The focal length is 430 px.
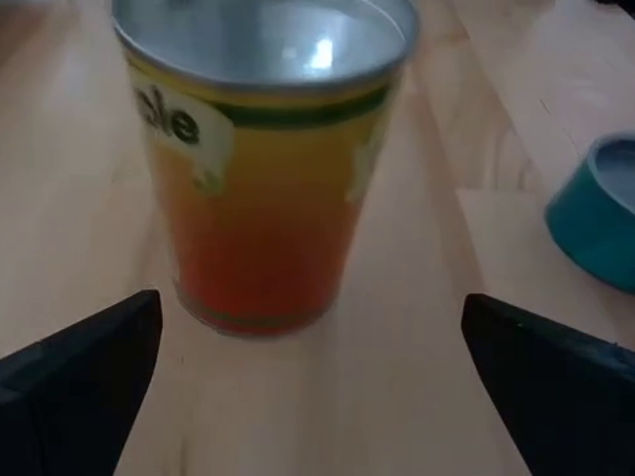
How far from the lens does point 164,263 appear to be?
161mm

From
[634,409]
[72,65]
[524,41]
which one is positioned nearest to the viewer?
[634,409]

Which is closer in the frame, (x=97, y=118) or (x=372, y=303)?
(x=372, y=303)

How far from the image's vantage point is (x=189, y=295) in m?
0.143

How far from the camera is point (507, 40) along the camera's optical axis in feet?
1.039

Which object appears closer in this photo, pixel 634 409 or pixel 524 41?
pixel 634 409

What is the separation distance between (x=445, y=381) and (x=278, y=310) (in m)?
0.061

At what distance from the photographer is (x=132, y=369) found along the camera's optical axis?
0.283ft

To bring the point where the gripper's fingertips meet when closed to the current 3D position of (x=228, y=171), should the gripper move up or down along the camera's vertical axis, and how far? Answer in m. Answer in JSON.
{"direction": "up", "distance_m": 0.035}

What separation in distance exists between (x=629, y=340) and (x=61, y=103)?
27.7cm

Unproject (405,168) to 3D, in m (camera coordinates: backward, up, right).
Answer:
(-0.214, 0.034, 0.042)

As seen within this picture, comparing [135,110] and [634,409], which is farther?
[135,110]

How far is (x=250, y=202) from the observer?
0.099m

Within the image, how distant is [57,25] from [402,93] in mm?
225

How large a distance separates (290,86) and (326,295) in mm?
86

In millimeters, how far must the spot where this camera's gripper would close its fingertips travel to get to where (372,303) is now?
56

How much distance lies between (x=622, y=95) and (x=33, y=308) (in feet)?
1.123

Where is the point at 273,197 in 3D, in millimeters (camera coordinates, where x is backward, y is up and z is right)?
(-98, 9, -10)

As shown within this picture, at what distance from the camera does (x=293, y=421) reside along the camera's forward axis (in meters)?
0.132

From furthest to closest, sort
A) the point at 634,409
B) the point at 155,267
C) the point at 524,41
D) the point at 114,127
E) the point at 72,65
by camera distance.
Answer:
the point at 524,41
the point at 72,65
the point at 114,127
the point at 155,267
the point at 634,409

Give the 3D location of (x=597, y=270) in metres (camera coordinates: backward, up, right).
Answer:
(-0.182, -0.013, 0.113)

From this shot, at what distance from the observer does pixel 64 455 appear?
6.3cm

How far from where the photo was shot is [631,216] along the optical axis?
0.538ft

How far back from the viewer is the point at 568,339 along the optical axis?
0.083 metres

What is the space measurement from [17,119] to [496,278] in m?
0.236

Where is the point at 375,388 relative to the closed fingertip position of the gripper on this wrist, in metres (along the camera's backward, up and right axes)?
(-0.032, -0.029, 0.017)

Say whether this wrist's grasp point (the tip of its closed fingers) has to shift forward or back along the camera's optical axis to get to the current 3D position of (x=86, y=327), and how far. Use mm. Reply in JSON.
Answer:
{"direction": "back", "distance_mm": 32}
